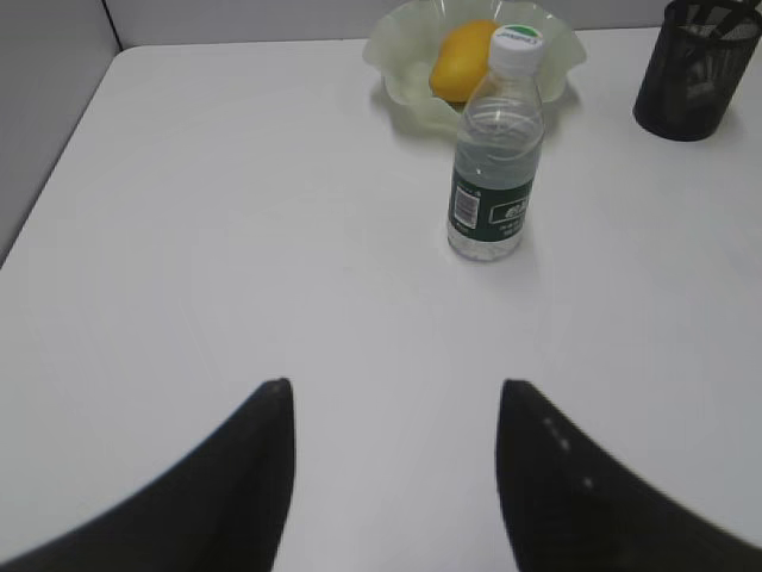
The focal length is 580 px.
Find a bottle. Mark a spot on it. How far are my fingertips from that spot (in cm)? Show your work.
Where the fingertips would meet: at (394, 438), depth ≈ 12.0 cm
Bottle: at (501, 130), depth ≈ 37.4 cm
Forward = object depth - fingertip depth = 37.4 - 12.0 = 25.4 cm
Right of the fingertips ≈ 7.4 cm
Down from the fingertips ≈ -12.1 cm
Distance = sqrt(forward^2 + right^2 + down^2) = sqrt(25.4^2 + 7.4^2 + (-12.1)^2) = 29.1 cm
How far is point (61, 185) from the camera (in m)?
0.526
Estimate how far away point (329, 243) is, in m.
0.473
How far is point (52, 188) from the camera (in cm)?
52.4
